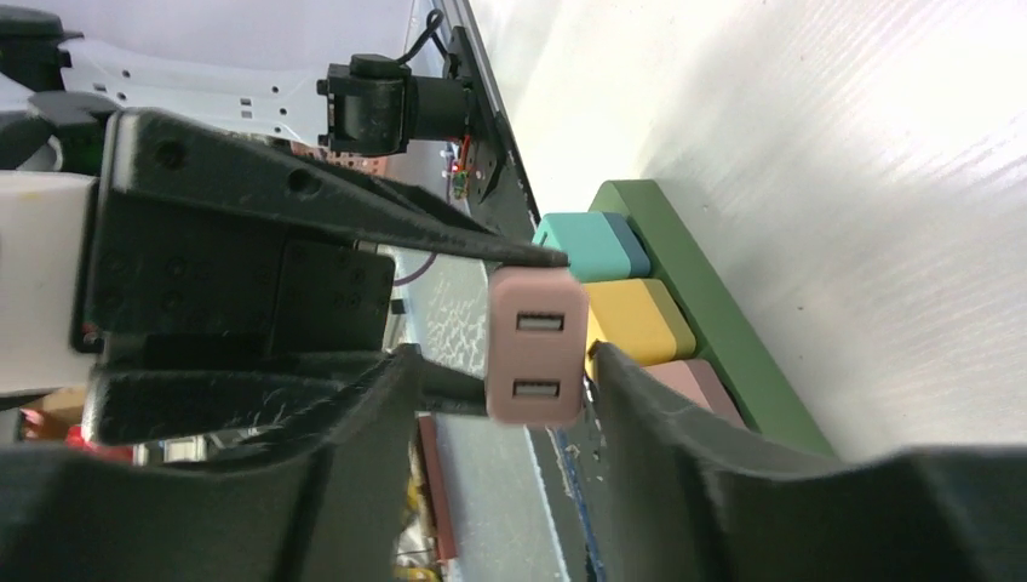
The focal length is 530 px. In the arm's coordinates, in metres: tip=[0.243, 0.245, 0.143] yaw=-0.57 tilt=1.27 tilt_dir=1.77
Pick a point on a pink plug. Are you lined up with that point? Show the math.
Pink plug: pixel (537, 296)
Going straight down, the gripper lands at: (824, 316)
Offset right in the picture ~ 0.016 m (as if seen from straight overhead; perspective puts the point's pixel left of the landing spot)
Offset up in the picture ~ 0.017 m
Picture right, in the arm's axes = (cos(yaw), sin(yaw)) = (cos(-0.57), sin(-0.57)) = (0.842, -0.540)
Picture up, in the arm's axes = (-sin(yaw), cos(yaw)) = (0.540, 0.842)
Move = offset right * picture right + offset up * picture up = 0.016 * (0.842, -0.540) + 0.017 * (0.540, 0.842) = (0.023, 0.006) m
New position = tip + move = (0.243, 0.245) + (0.023, 0.006) = (0.266, 0.251) m
Length of the move = sqrt(0.023**2 + 0.006**2) = 0.024 m
Lined up (within 0.02 m)? 0.024 >= 0.02, so no
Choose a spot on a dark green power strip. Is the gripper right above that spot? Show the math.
Dark green power strip: pixel (775, 415)
Going straight down, the gripper lands at: (824, 316)
Offset right in the picture ~ -0.006 m
Offset up in the picture ~ -0.041 m
Picture right, in the arm's axes = (cos(yaw), sin(yaw)) = (cos(-0.57), sin(-0.57)) = (0.842, -0.540)
Picture up, in the arm's axes = (-sin(yaw), cos(yaw)) = (0.540, 0.842)
Move = offset right * picture right + offset up * picture up = -0.006 * (0.842, -0.540) + (-0.041) * (0.540, 0.842) = (-0.027, -0.031) m
New position = tip + move = (0.243, 0.245) + (-0.027, -0.031) = (0.216, 0.214) m
Length of the move = sqrt((-0.027)**2 + (-0.031)**2) = 0.041 m
Lined up (within 0.02 m)? 0.041 >= 0.02, so no
